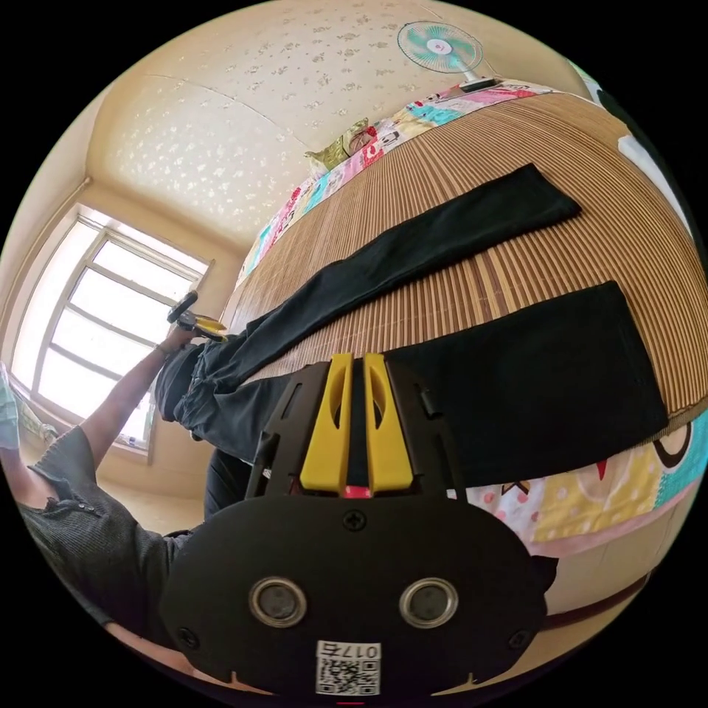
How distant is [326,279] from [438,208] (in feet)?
0.668

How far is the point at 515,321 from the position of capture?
0.408 feet

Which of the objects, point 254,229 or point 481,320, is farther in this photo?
point 254,229

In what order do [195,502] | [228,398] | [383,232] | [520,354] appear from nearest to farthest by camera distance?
[520,354] → [383,232] → [228,398] → [195,502]

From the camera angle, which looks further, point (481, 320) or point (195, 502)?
point (195, 502)

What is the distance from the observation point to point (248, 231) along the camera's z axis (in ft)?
4.645

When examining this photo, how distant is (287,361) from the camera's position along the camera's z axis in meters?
0.339

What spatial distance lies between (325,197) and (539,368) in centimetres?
80.7

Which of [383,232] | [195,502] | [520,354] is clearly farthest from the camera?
[195,502]

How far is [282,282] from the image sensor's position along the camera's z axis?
524mm

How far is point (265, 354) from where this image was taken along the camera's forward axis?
39.5 centimetres

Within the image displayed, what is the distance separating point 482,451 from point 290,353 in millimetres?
305

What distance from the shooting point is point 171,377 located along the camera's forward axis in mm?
634

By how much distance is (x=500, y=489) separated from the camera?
0.098 metres

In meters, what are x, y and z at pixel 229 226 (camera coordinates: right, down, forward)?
(-1.054, -1.130, 1.340)

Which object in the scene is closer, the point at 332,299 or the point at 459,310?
the point at 459,310

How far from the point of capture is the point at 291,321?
363mm

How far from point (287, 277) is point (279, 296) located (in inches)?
2.28

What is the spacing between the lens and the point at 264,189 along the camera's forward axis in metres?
1.060

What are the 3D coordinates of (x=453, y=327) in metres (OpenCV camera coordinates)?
(0.084, -0.029, 0.164)

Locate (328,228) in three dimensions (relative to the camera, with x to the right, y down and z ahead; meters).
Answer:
(-0.065, -0.327, 0.451)

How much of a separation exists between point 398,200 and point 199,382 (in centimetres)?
67.7

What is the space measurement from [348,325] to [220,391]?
412 millimetres
